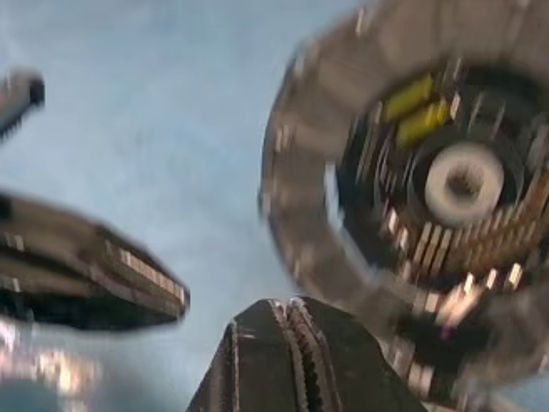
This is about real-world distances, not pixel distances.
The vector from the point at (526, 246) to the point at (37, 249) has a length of 4.3 in.
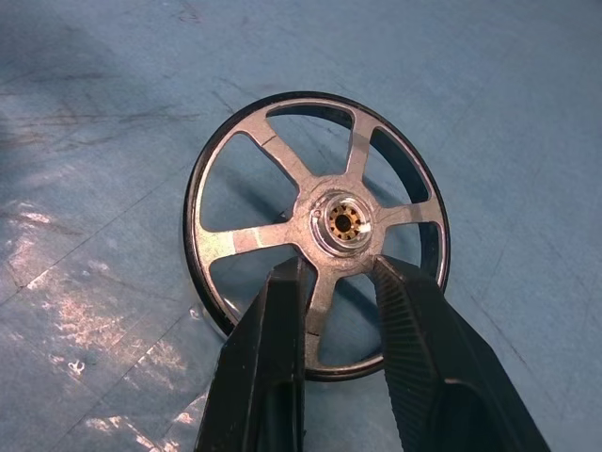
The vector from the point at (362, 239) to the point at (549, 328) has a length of 4.0 in.
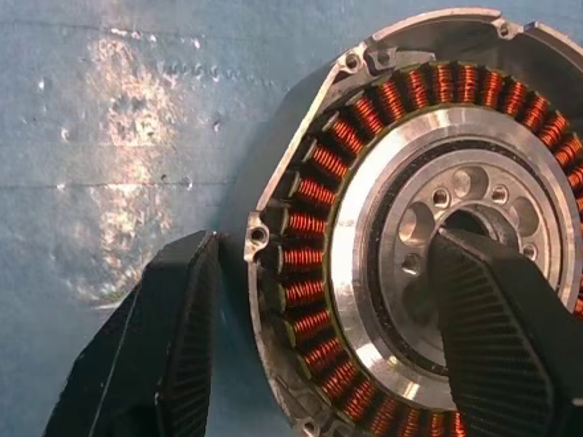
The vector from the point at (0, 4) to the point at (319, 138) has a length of 2.9 in.
